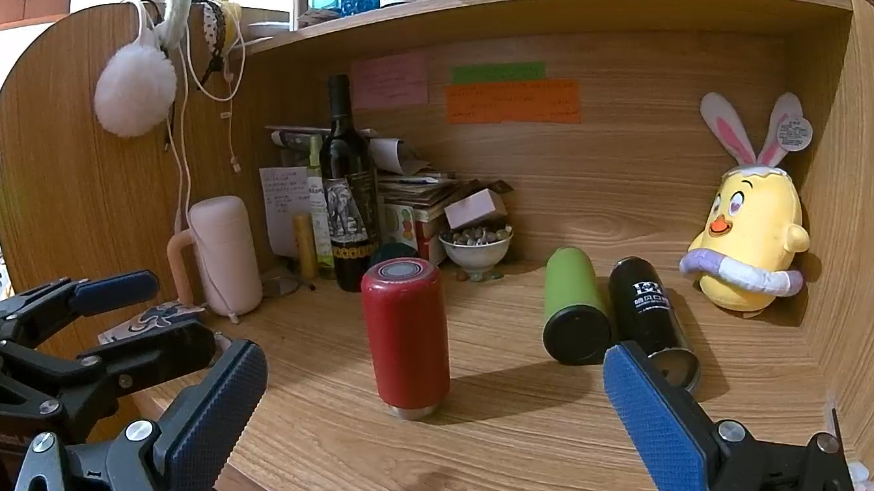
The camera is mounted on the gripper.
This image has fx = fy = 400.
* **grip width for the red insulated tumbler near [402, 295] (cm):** 5.7
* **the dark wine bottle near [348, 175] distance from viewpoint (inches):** 19.9
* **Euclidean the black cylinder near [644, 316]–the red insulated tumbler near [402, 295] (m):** 0.220
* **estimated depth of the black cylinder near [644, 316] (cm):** 32.0
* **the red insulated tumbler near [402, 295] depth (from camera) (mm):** 266
